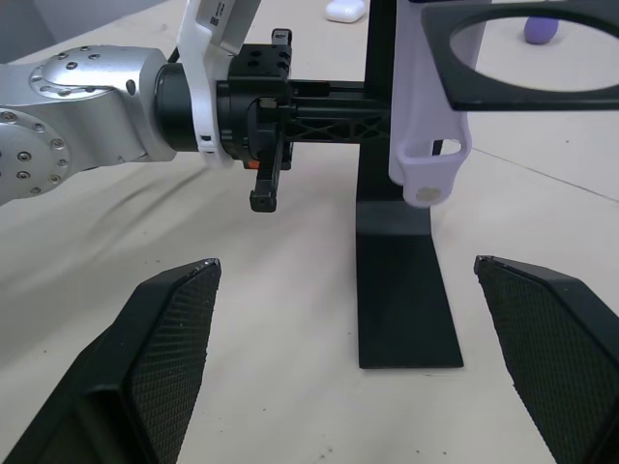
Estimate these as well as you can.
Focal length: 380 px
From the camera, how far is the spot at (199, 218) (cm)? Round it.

Somewhere near 30 centimeters.

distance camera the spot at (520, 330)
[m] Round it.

I'd say 0.08 meters.

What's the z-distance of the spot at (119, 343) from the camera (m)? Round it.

Around 0.06 meters.

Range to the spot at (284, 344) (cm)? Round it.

Around 22 centimeters.

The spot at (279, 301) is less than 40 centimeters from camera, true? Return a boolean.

true

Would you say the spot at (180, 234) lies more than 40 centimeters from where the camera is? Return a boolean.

false

